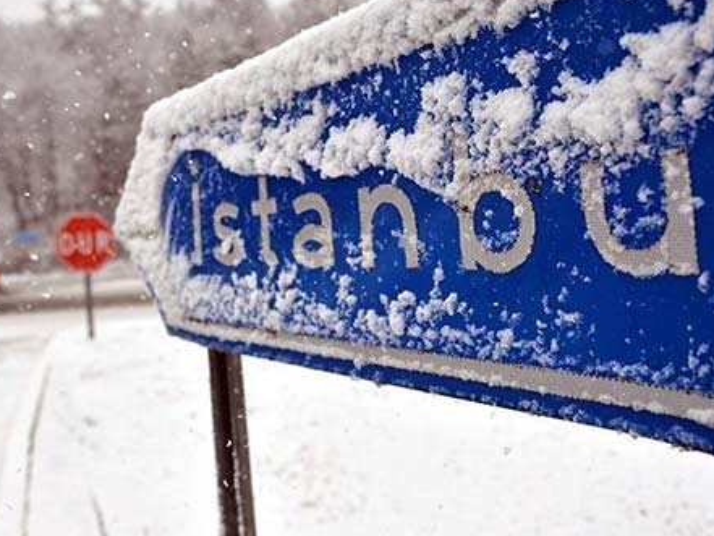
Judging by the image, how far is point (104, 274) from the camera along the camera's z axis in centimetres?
2882

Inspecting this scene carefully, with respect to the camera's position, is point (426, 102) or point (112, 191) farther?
point (112, 191)

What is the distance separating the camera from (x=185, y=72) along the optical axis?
123 feet

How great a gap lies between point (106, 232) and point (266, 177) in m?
8.68

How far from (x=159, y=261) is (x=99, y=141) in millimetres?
43442

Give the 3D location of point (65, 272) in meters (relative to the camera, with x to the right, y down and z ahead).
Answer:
(-13.17, 0.22, 32.00)

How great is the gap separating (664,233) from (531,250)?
0.19 meters

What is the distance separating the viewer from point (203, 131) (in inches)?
68.4

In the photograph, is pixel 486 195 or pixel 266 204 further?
pixel 266 204

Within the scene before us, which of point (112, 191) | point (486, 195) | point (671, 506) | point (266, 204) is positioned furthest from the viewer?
point (112, 191)

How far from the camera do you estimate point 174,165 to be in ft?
6.13

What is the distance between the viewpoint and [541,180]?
921 mm

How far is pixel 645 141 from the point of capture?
0.79 metres

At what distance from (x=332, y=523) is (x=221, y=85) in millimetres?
2356

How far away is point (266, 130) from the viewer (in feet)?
4.93

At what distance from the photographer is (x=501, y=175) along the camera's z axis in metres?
0.98

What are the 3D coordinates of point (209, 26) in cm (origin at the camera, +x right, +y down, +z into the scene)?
(-886, -1451, 4304)

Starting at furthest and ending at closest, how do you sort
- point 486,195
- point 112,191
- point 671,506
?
point 112,191 → point 671,506 → point 486,195

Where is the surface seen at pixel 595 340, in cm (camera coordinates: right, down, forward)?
(28, 9, 88)

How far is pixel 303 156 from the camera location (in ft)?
4.52

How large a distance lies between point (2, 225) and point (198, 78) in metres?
22.3

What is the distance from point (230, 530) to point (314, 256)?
3.53ft

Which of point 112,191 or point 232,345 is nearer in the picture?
point 232,345
